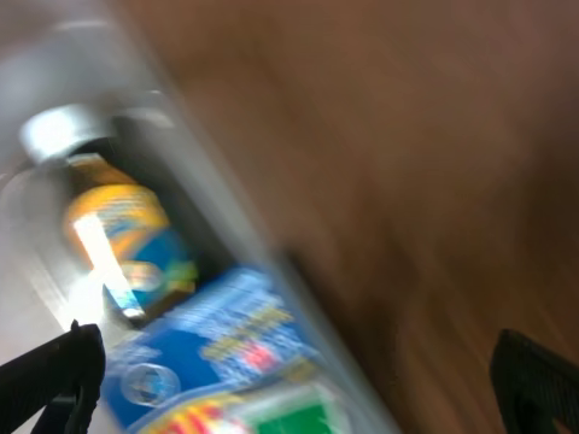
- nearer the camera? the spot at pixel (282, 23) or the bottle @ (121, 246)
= bottle @ (121, 246)
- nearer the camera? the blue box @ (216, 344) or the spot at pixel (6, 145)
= blue box @ (216, 344)
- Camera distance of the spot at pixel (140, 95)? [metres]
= 0.225
